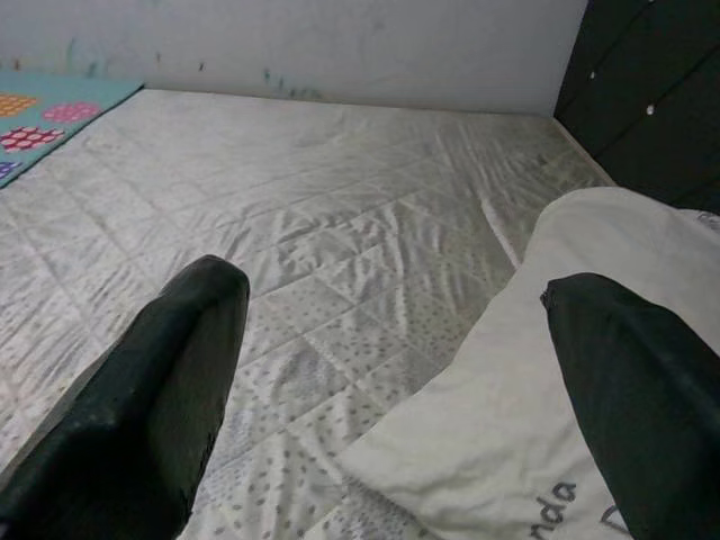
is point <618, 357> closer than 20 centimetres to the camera yes
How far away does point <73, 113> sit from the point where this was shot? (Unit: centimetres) In this image, the depth of point <73, 113> is roughly 114.7 centimetres.
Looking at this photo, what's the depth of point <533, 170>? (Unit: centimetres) Relative to the camera, point <533, 170> sits at a depth of 106.1 centimetres.
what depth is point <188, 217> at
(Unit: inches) Point <188, 217> lies at roughly 32.2 inches from the camera.
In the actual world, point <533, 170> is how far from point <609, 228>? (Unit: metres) Straight-line distance, point <533, 170> to point <609, 228>: 0.498 metres.
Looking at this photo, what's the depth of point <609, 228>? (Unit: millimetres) The camera sees point <609, 228> at a depth of 600 millimetres.
